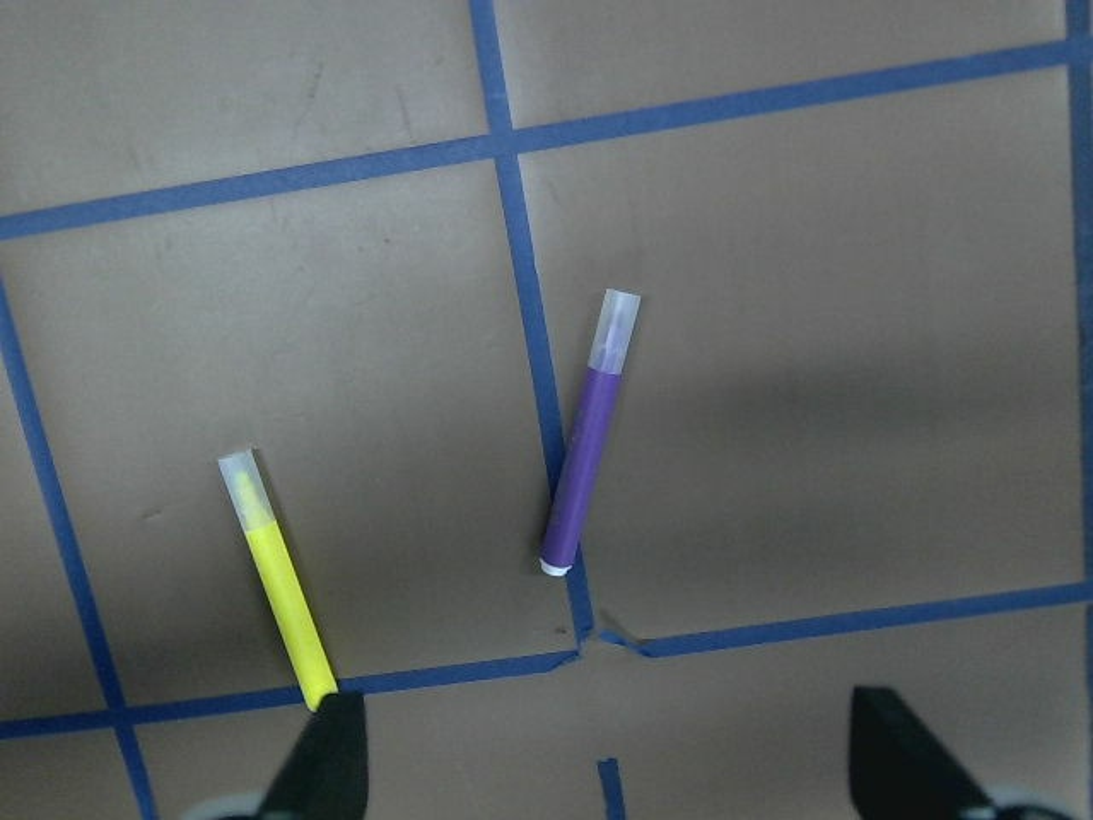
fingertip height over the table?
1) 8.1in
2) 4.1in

1)

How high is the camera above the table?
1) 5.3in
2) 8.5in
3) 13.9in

3)

